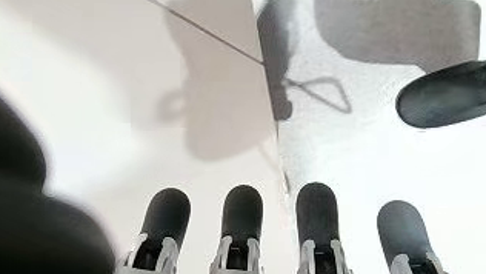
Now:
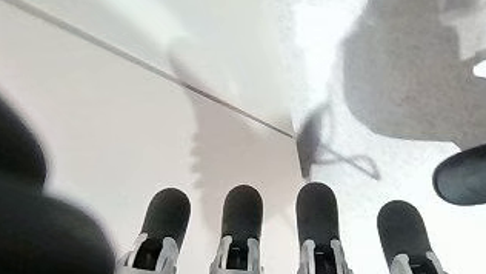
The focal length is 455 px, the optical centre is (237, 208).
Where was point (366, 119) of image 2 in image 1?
[334, 44]
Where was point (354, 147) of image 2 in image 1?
[321, 70]
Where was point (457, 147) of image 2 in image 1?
[420, 70]
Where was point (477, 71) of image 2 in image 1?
out of view
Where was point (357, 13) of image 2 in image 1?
out of view
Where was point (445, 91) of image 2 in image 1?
[410, 15]
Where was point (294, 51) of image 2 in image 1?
out of view
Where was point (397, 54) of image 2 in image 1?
out of view
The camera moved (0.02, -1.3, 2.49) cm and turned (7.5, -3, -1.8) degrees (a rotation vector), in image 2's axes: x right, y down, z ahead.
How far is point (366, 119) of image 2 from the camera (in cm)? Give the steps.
Same point in image 1: (334, 44)
Lens distortion: small
Without the rotation = (334, 44) rotated by (-7.5, 3, 1.8) degrees = (359, 110)
Disparity in y = 110 − 119 = -9 px, too small to triangulate
Depth by eye ≈ 51.2 cm
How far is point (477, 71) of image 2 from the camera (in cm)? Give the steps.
Same point in image 1: out of view, so can't triangulate
Depth by eye ≈ 47.8 cm
